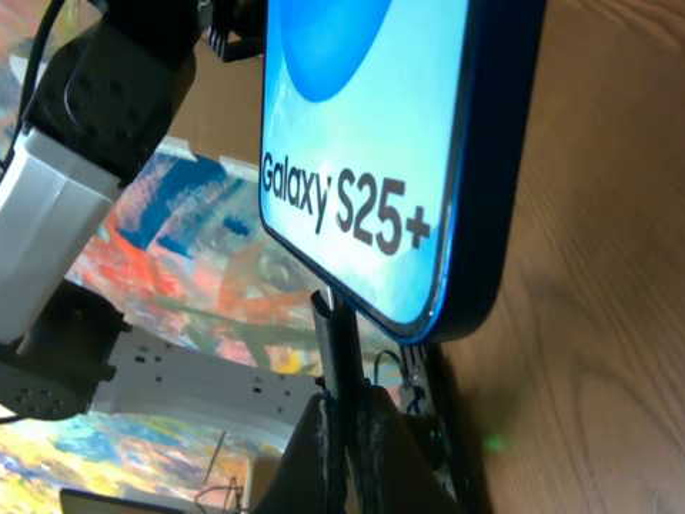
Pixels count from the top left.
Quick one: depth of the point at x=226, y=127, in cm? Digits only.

85.5

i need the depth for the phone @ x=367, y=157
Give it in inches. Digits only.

2.4

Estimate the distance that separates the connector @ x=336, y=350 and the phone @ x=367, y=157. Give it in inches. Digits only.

1.7

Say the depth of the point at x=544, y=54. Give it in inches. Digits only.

20.5

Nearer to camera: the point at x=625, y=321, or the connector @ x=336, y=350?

connector @ x=336, y=350

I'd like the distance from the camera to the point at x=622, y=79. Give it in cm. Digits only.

39.9

